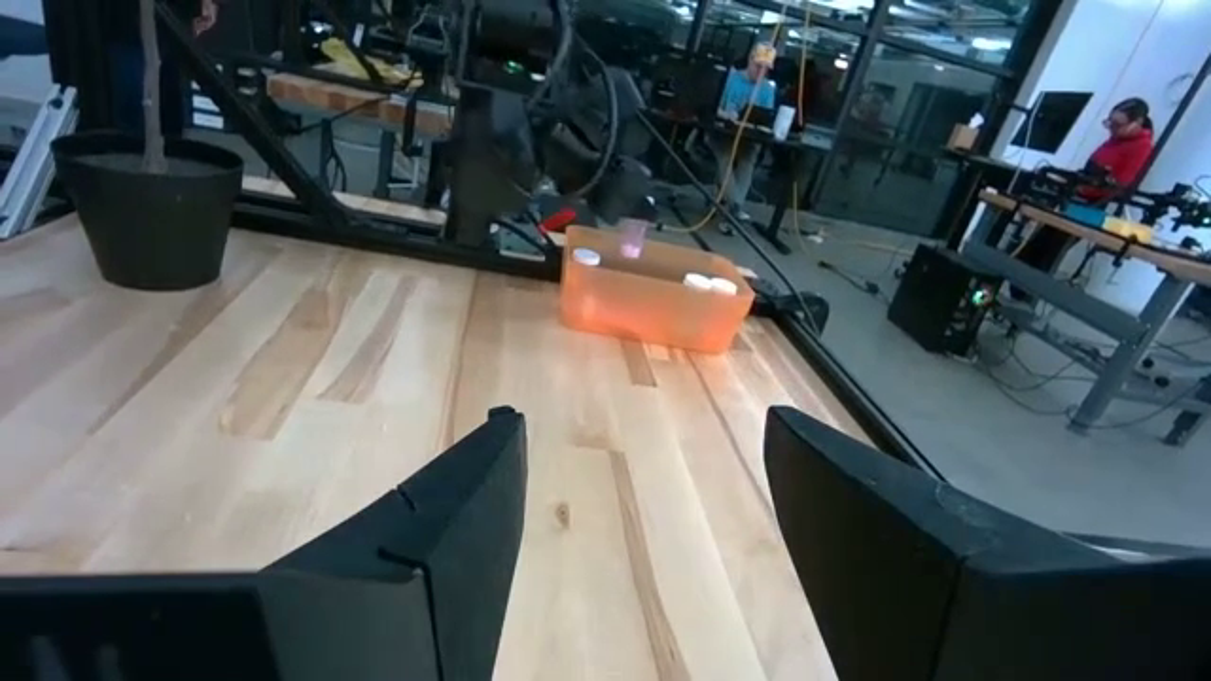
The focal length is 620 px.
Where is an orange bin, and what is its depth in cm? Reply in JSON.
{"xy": [629, 299], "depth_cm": 56.8}
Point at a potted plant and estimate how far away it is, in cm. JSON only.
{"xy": [154, 186], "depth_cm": 42.8}
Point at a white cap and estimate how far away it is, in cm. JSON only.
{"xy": [587, 256], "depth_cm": 57.5}
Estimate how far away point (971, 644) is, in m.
0.058
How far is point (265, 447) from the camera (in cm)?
35.1
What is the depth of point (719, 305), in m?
0.579
